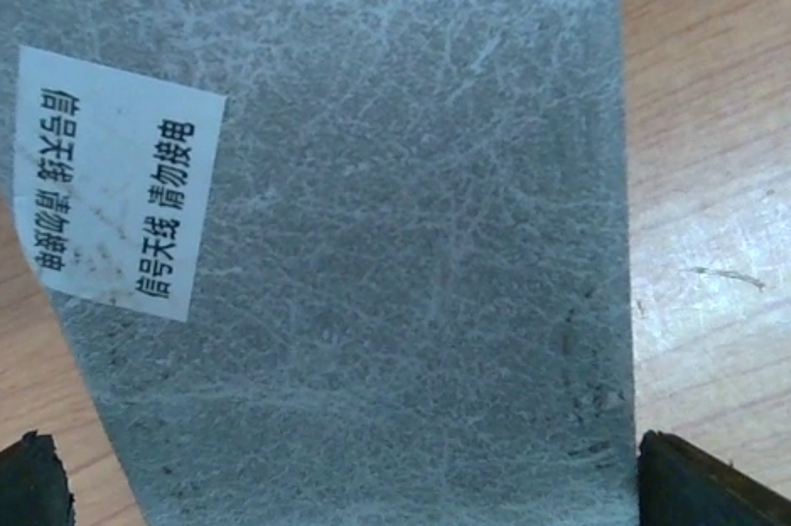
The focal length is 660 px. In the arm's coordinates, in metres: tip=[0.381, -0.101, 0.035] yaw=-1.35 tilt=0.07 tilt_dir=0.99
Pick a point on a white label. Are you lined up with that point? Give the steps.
White label: at (113, 144)
Spot straight below the gripper: (347, 476)
Error right in the picture ≈ -0.022 m
Error up in the picture ≈ 0.051 m
Picture right, in the arm's axes = (cos(yaw), sin(yaw)) = (cos(-1.35), sin(-1.35)) = (0.219, -0.976)
Picture up, in the arm's axes = (-sin(yaw), cos(yaw)) = (0.976, 0.219)
Move = error right × picture right + error up × picture up = -0.022 × (0.219, -0.976) + 0.051 × (0.976, 0.219) = (0.045, 0.033) m
Target = tip + move = (0.381, -0.101) + (0.045, 0.033) = (0.426, -0.068) m
Length of the move = √(0.045² + 0.033²) = 0.056 m
Lined up (within 0.02 m)? 0.056 ≥ 0.02, so no
